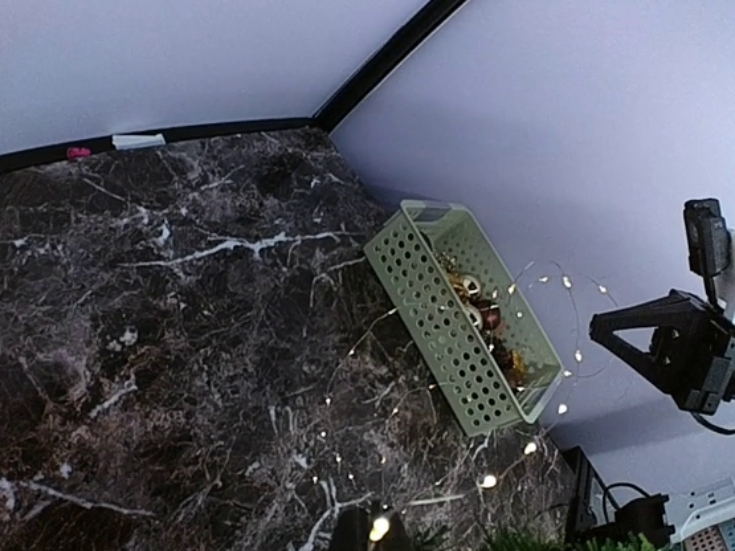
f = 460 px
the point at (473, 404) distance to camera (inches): 19
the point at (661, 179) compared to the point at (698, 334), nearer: point at (698, 334)
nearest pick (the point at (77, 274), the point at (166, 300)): point at (77, 274)
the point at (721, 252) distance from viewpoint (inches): 10
